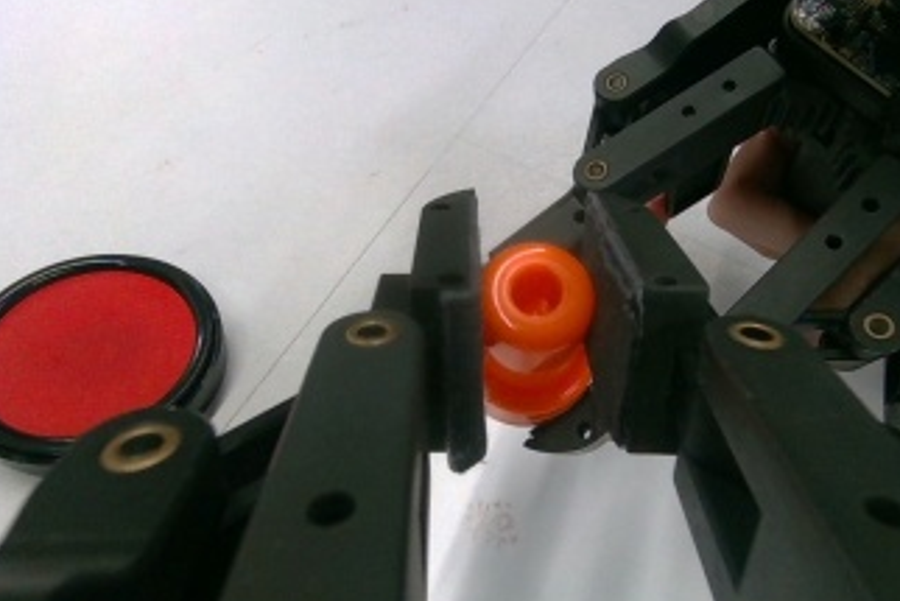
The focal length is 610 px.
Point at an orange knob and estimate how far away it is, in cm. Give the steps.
Pixel: (540, 294)
Edges: (539, 244), (539, 420)
Size in the image = 420 - 244 = 176 px
True size ≈ 3.0 cm
Depth = focal length × true size / size in the image = 610 × 3.0 / 176 = 10.4 cm
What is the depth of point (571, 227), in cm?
13.0
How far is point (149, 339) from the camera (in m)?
0.18
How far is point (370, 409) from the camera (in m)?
0.06
